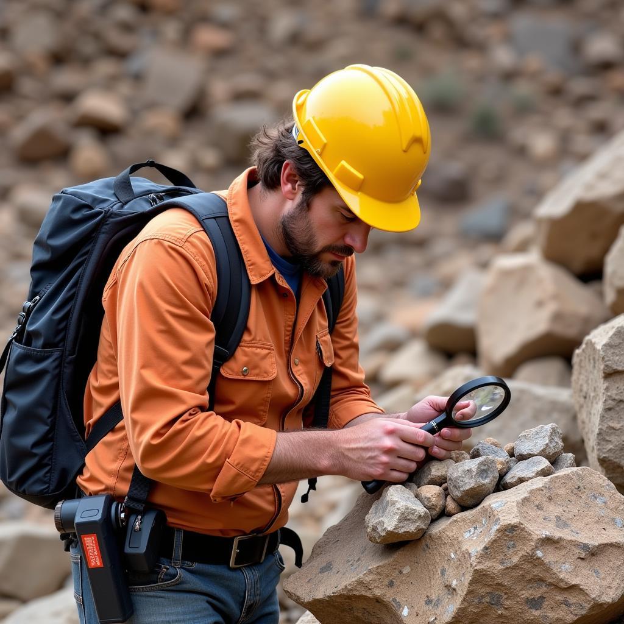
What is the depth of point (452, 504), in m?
2.500
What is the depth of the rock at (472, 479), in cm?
245.3
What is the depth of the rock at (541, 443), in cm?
263.7
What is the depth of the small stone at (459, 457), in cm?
265.6
